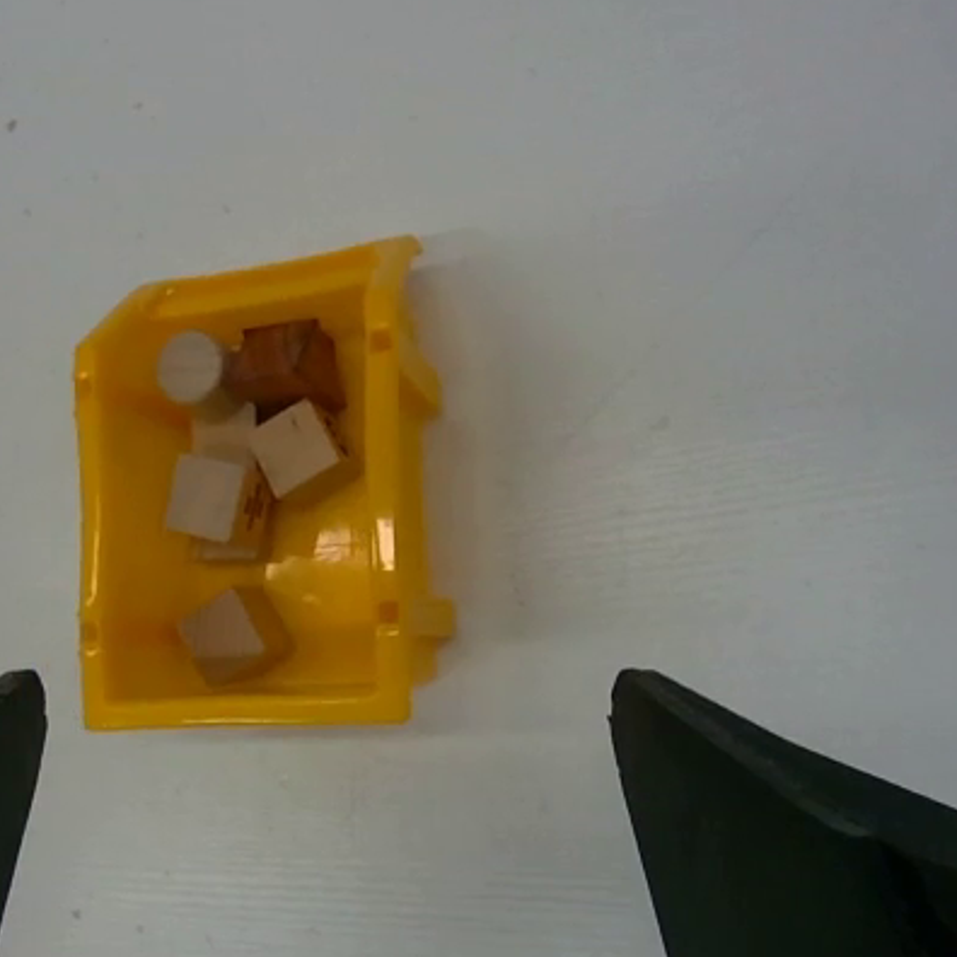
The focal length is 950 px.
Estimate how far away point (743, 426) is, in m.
0.335
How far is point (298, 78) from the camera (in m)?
0.389
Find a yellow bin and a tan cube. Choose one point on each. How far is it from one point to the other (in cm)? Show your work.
Yellow bin: pixel (346, 576), depth ~ 37.6 cm
Tan cube: pixel (238, 639), depth ~ 35.9 cm
Difference in the image plane ~ 4.7 cm
Depth difference = 37.6 - 35.9 = 1.7 cm
Total distance = sqrt(difference in the image plane**2 + depth difference**2) = sqrt(4.7**2 + 1.7**2) = 5.0 cm
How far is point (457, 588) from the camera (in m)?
0.365
